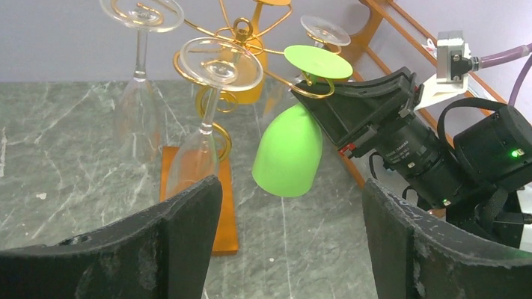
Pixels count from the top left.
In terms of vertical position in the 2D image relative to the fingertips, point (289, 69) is further up.
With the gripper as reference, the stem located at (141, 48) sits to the left.
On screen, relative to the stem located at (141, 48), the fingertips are lower.
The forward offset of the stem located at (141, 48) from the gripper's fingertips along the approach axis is 19.4 centimeters.
